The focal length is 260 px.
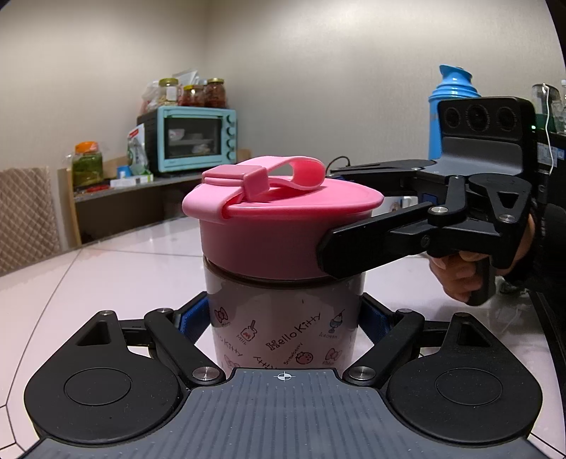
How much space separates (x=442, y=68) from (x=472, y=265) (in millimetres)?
427

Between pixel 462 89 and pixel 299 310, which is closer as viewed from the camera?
pixel 299 310

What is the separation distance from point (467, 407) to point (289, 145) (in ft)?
3.818

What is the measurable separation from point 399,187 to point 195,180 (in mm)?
1062

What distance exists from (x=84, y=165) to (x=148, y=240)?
0.710 metres

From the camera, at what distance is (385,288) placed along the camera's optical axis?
299mm

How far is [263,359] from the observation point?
102mm

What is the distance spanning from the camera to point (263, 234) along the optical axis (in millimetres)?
87

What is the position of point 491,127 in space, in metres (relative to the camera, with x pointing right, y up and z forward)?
(0.146, 0.075, 0.134)

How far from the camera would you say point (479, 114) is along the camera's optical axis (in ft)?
0.459

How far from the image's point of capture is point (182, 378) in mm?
62

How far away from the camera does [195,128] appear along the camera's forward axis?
3.610 ft

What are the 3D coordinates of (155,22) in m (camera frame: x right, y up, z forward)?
(-0.687, 1.119, 0.942)

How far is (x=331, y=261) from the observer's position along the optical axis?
9.0 centimetres

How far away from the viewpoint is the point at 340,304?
10.1 cm

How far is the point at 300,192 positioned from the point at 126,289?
0.281 metres

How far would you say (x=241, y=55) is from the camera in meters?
1.129

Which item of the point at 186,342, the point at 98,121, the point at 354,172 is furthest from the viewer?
the point at 98,121

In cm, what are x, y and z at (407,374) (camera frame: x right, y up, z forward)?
(3.2, -3.7, 5.7)

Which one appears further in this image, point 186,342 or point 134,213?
point 134,213

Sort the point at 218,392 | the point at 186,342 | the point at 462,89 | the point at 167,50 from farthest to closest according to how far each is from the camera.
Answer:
the point at 167,50, the point at 462,89, the point at 186,342, the point at 218,392

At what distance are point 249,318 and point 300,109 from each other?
1.103 metres

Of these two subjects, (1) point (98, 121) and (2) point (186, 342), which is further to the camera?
(1) point (98, 121)
